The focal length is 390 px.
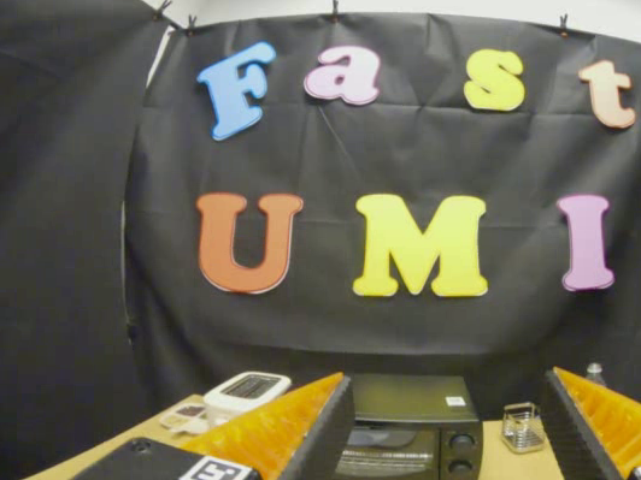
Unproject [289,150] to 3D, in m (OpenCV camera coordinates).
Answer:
(-0.103, -0.299, 1.155)

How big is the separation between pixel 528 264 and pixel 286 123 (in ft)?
2.808

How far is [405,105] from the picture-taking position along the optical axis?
3.664 feet

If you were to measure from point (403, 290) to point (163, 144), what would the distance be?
92.0cm

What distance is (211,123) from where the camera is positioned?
123.3 cm

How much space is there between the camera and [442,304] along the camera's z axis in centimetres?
95.5

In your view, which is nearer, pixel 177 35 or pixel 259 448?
pixel 259 448

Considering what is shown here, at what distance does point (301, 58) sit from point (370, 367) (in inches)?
44.51

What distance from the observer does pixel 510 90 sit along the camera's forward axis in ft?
3.472

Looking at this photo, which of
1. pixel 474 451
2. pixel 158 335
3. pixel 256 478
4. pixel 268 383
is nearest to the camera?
pixel 256 478

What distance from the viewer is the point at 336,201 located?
1093 mm

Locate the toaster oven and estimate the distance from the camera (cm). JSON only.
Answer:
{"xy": [407, 433], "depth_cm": 51.1}

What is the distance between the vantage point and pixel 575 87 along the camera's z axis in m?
1.007

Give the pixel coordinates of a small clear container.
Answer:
(523, 427)

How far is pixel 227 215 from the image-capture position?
1.135m

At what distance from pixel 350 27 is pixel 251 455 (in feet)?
4.855

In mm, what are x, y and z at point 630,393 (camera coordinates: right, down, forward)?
(834, 532, 783)

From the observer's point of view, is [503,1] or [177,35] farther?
[177,35]

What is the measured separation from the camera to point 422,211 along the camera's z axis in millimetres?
1041
